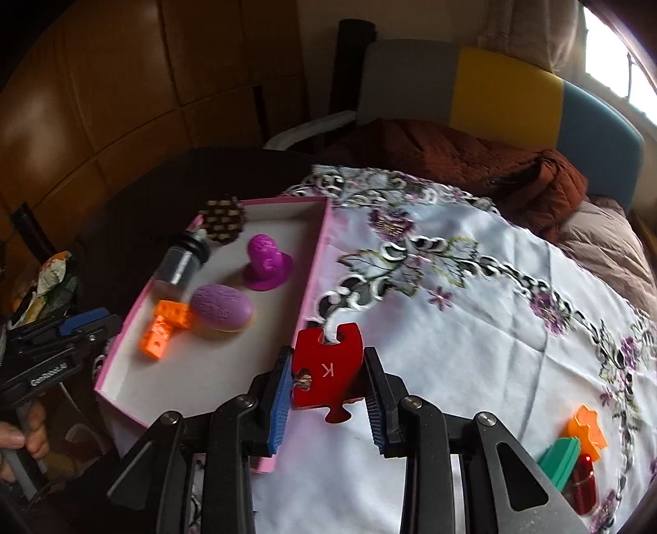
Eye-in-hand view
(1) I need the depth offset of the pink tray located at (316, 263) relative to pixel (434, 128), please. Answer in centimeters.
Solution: -38.0 cm
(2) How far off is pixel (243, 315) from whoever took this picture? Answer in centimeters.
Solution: 21.4 cm
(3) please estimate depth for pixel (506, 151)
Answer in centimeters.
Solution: 48.7 cm
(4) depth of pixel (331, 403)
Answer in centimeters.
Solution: 10.8 cm
